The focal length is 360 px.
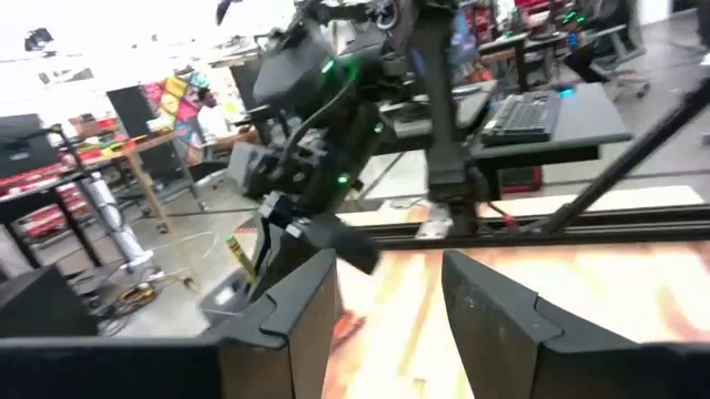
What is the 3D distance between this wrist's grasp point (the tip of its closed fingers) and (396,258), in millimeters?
565

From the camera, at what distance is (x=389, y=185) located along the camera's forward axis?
135.05 inches

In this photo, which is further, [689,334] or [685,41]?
[685,41]

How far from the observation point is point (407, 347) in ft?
1.515

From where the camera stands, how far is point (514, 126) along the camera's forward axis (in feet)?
2.934

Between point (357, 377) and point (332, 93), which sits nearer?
point (332, 93)

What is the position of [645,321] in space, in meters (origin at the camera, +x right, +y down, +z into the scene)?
(0.322, 0.134, 0.398)

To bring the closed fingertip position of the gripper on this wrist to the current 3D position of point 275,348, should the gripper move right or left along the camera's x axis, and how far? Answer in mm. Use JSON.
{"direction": "left", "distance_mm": 22}

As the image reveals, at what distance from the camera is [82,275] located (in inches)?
124.15

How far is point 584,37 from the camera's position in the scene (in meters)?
3.449

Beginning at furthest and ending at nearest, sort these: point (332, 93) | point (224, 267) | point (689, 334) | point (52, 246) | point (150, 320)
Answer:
point (52, 246) > point (224, 267) > point (150, 320) > point (689, 334) > point (332, 93)

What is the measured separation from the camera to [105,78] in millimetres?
4724

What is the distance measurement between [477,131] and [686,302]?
2.091ft

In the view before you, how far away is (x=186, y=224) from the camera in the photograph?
412.6 cm

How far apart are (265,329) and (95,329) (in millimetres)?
2991

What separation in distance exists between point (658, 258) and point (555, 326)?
1.840 ft

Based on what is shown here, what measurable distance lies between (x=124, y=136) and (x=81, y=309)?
2.323m

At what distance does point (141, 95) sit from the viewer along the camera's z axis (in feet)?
14.501

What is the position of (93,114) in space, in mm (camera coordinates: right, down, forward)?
(-3422, -1140, 4601)

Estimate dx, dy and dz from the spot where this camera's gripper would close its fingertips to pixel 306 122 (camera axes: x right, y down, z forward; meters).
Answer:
(-0.053, -0.087, 0.193)

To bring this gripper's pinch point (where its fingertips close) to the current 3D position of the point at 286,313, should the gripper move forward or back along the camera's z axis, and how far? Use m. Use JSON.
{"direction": "back", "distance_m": 0.043}

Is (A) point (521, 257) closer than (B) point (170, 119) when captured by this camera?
Yes

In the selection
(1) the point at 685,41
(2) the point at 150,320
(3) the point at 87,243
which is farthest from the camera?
(1) the point at 685,41

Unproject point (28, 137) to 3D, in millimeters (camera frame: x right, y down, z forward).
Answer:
(-2468, -484, 2660)

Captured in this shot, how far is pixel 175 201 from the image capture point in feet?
16.414

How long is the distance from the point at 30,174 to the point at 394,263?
324.0 cm

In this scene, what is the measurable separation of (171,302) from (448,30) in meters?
2.703
